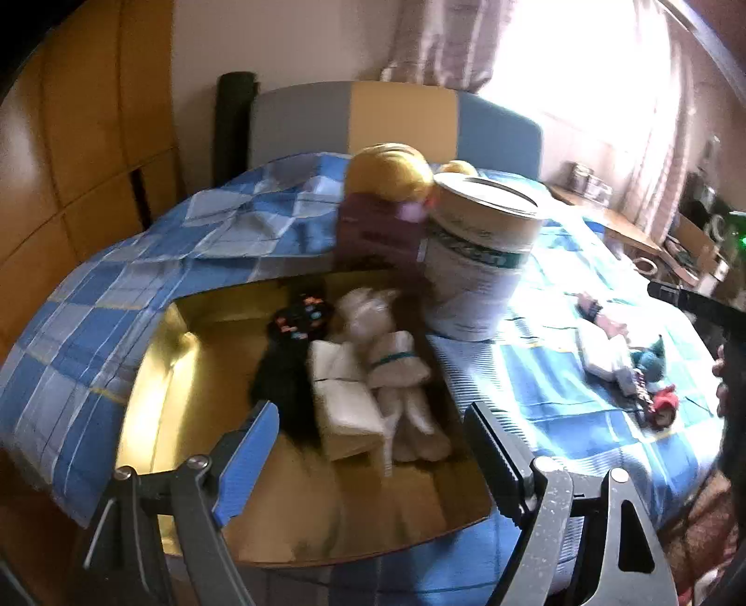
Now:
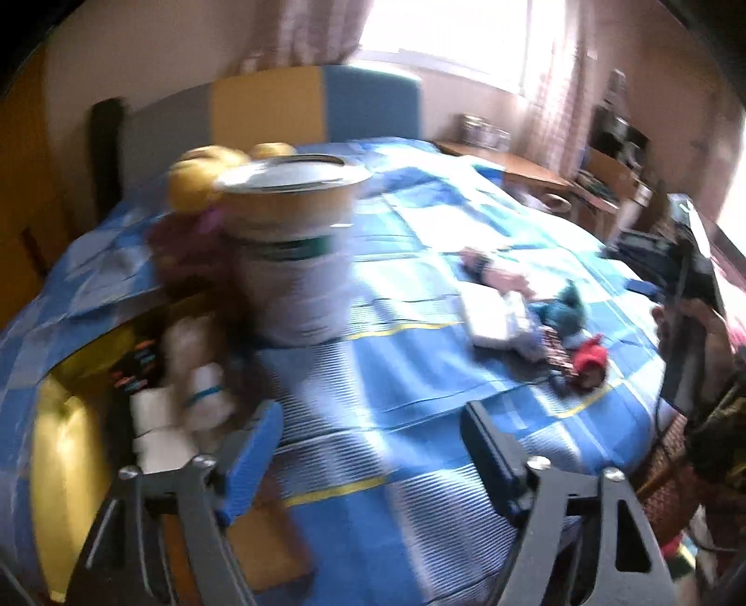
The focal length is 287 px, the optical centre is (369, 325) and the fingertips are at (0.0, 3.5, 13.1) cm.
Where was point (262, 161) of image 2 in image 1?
[455, 174]
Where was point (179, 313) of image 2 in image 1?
[353, 283]
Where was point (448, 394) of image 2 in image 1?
[569, 402]
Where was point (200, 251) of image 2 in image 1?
[391, 234]
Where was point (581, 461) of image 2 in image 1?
[651, 480]
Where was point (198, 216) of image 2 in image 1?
[392, 204]
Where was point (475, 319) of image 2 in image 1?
[589, 350]
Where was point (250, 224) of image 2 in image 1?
[463, 226]
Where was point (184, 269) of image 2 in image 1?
[368, 245]
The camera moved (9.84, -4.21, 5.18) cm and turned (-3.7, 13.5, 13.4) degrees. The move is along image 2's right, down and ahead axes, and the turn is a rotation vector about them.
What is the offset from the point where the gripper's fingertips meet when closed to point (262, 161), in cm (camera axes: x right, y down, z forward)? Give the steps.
Same point in image 1: (455, 174)
Lens distortion: too large to triangulate
Depth ≈ 23.5 cm
Right of the camera ≈ -10.6 cm
Down from the camera ≈ -16.2 cm
From the fingertips = (right, down, depth) − fingertips = (-10.6, -16.2, 23.5) − (0.0, 3.5, 13.1) = (-10.6, -19.7, 10.4) cm
Between the fingers? no
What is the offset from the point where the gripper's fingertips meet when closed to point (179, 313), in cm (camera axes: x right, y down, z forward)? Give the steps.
Same point in image 1: (353, 283)
Lens distortion: too large to triangulate
Depth ≈ 25.9 cm
Right of the camera ≈ -20.5 cm
Down from the camera ≈ -1.2 cm
From the fingertips = (right, down, depth) − fingertips = (-20.5, -1.2, 25.9) − (0.0, 3.5, 13.1) = (-20.5, -4.7, 12.8) cm
Between the fingers? no
